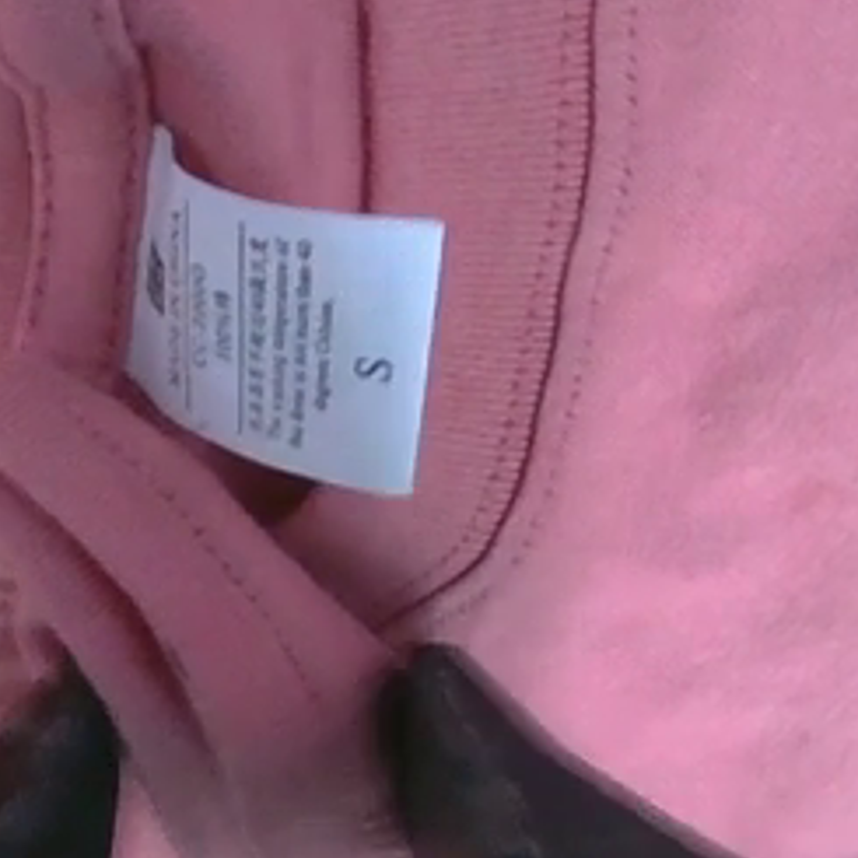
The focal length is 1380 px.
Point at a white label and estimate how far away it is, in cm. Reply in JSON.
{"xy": [281, 320], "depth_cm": 12.3}
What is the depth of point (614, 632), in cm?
15.9
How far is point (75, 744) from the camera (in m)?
0.113
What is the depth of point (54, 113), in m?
0.118
